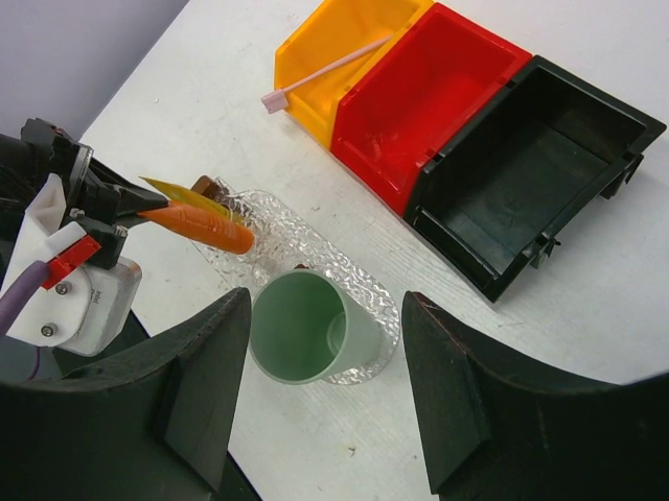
(1) Judging by depth only, is the orange bin at x=356, y=22 nearer to the viewer than the cup at x=298, y=334? (yes/no)
Solution: No
(2) What is the depth value of the point at x=318, y=42? Reply in plain English.
Solution: In camera coordinates, the point at x=318, y=42 has a depth of 19.3 inches.
(3) Next, the distance between the cup at x=298, y=334 and the point at x=56, y=143. Reply in plain English.
Solution: The direct distance between the cup at x=298, y=334 and the point at x=56, y=143 works out to 9.7 inches.
(4) Distance of the point at x=152, y=230 from the lens? Reply in plain English.
Solution: The photo places the point at x=152, y=230 at a depth of 23.2 inches.
